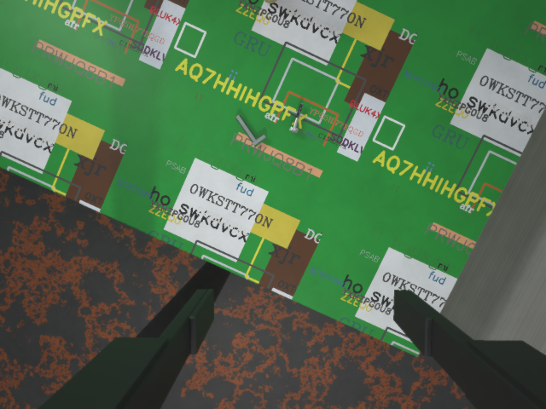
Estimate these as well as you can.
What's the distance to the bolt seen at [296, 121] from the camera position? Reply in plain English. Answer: 36.7 cm.
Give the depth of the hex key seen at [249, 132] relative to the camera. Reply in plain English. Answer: Roughly 36.9 cm from the viewpoint.
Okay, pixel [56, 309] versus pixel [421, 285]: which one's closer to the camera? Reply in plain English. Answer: It's pixel [421, 285].
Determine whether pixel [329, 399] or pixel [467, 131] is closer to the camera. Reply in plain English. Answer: That would be pixel [467, 131].
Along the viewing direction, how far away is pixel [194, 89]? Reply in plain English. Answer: Looks like 37.4 cm.
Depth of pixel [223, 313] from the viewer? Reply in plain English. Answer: Estimated at 103.6 cm.
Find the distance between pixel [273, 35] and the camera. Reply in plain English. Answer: I'd say 36.9 cm.
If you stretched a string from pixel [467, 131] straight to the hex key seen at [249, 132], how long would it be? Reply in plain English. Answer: Best guess: 29.9 cm.
